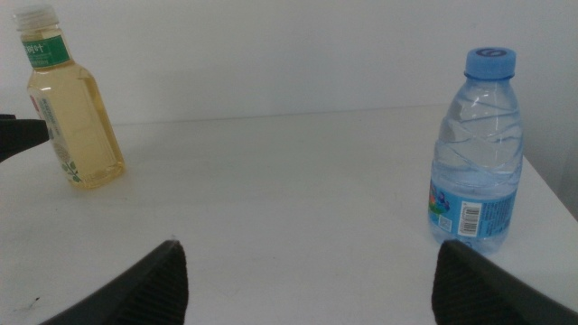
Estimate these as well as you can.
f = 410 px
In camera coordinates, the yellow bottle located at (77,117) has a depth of 45.7 centimetres.
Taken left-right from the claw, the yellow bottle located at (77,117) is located 24.2 centimetres to the left.
